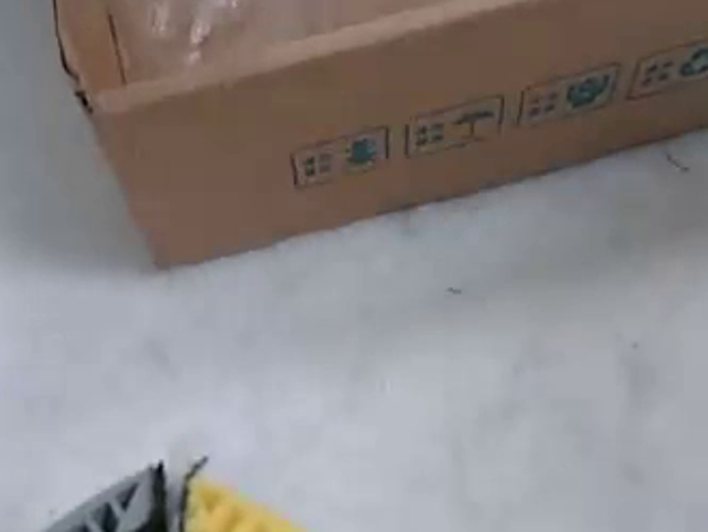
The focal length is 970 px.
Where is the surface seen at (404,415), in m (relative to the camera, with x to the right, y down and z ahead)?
(0.010, 0.031, 0.200)

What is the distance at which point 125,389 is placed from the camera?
207 mm

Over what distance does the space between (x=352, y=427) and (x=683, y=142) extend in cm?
10.0

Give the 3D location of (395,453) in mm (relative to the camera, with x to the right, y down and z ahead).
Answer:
(8, 38, 195)

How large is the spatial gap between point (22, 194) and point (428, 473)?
0.121 m

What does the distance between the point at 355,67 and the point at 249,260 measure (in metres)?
0.057

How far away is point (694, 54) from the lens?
8.34 inches

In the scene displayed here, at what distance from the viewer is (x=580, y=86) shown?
0.210 meters

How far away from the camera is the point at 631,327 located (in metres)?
0.206

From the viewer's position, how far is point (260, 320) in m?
0.214

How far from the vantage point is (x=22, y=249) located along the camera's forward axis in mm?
227

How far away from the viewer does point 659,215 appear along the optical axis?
0.220 m

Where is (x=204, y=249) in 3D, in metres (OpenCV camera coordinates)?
(-0.034, -0.004, 0.220)

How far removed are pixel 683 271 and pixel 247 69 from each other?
3.97 inches

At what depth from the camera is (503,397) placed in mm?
200

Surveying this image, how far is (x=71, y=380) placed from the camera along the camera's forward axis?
0.208 m

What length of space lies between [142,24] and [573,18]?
12.2cm

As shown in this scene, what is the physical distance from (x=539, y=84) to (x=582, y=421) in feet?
0.224
